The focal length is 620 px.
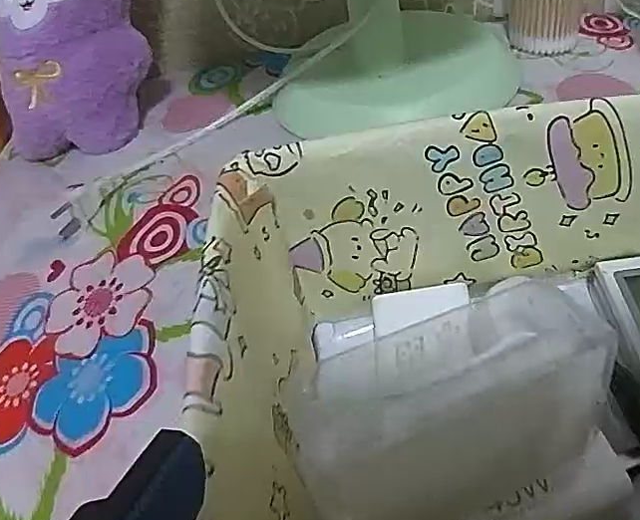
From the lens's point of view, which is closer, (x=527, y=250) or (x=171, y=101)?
(x=527, y=250)

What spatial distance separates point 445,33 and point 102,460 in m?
0.357

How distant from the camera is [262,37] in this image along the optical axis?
49.1cm

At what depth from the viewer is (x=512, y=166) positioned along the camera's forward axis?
21.2 cm

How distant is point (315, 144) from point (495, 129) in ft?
0.206

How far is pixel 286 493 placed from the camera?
6.61 inches

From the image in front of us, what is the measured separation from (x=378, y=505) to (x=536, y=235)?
129 mm

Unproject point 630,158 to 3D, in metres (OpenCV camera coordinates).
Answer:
(0.115, -0.039, 0.206)

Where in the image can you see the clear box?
(452, 398)

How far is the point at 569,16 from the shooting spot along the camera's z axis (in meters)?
0.401

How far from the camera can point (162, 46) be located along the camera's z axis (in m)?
0.507

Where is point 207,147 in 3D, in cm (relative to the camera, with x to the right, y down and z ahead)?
(-7.9, -7.6, 41.3)

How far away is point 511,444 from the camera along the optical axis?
0.155 meters

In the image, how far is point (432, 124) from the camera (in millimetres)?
204

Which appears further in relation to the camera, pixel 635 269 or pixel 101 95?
pixel 101 95

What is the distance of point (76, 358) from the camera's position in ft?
0.989

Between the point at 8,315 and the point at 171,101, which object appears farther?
the point at 171,101

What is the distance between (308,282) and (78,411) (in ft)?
0.444
